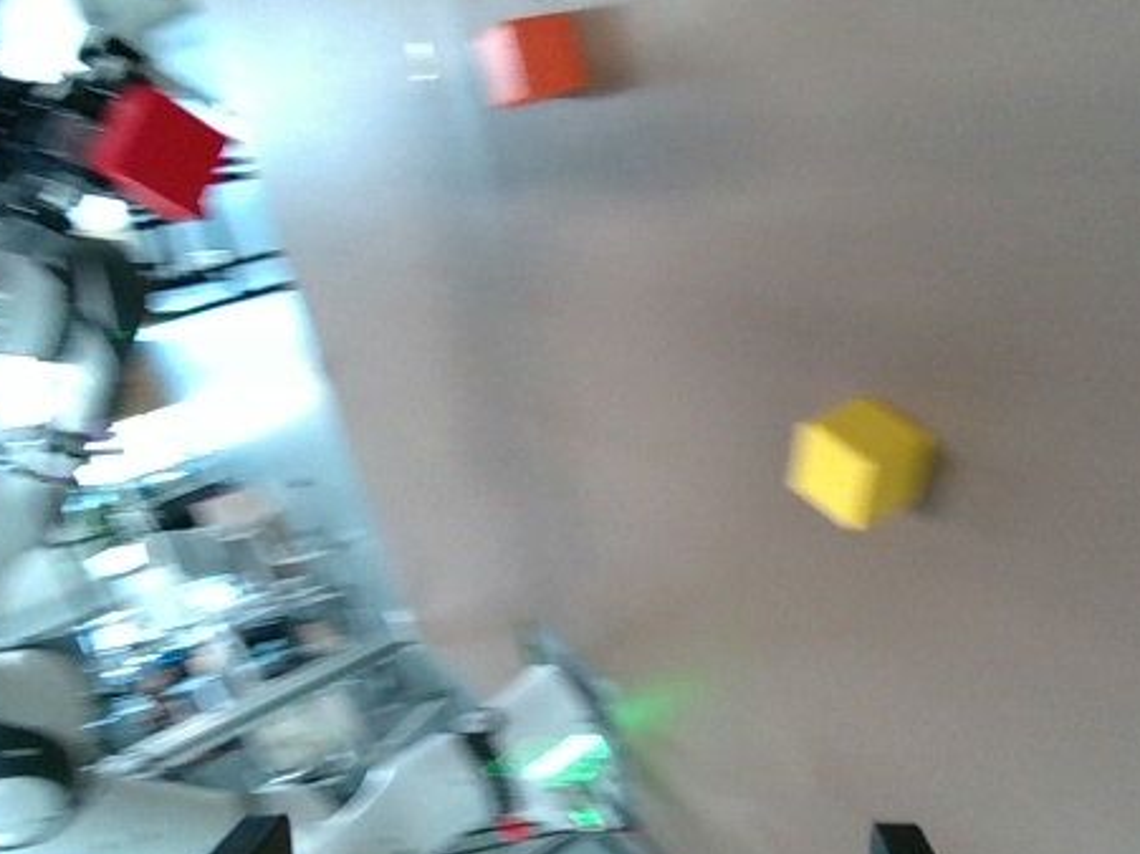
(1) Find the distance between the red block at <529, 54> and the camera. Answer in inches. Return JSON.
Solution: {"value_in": 26}
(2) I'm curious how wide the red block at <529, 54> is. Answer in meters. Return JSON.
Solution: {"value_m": 0.07}
